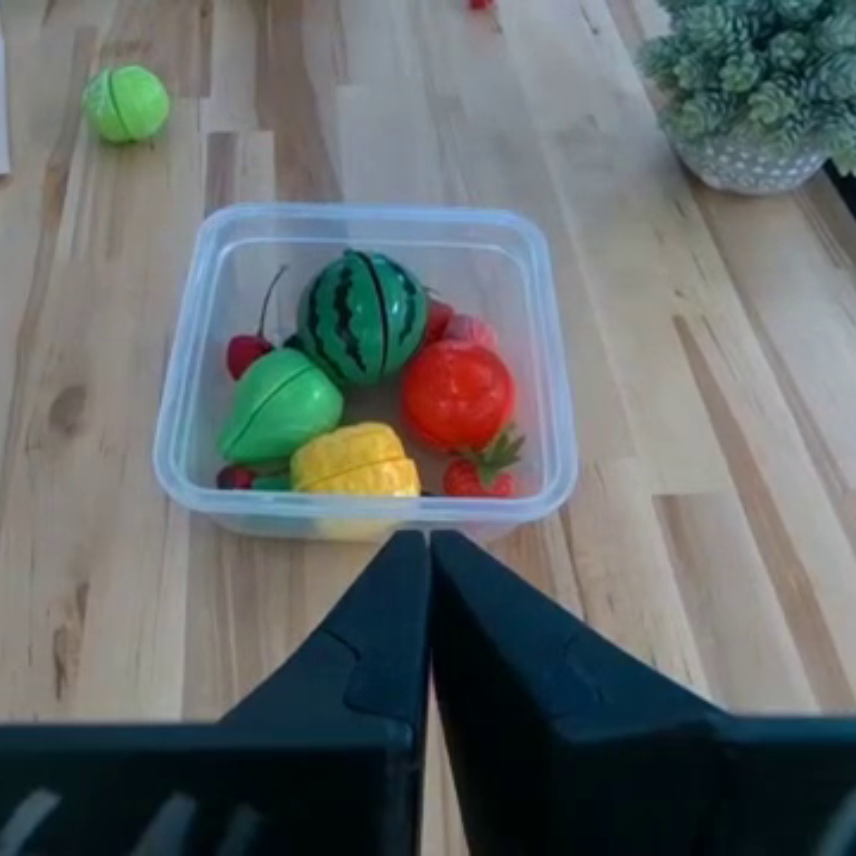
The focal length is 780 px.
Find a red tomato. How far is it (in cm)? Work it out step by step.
Pixel: (455, 384)
Endpoints: (403, 395), (514, 395)
Apparent span = 514 - 403 = 111 px
True span ≈ 5.2 cm
Distance from the camera = focal length · true span / apparent span = 780 · 5.2 / 111 = 36.5 cm
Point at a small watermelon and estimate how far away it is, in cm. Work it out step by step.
Pixel: (364, 296)
Endpoints: (319, 274), (405, 360)
Apparent span = √((405 - 319)² + (360 - 274)²) = 122 px
True span ≈ 6.0 cm
Distance from the camera = focal length · true span / apparent span = 780 · 6.0 / 122 = 38.4 cm
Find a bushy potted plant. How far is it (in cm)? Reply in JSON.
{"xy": [783, 72], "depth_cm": 40.1}
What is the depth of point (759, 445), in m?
0.388
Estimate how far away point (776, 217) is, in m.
0.481
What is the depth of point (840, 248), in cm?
46.5
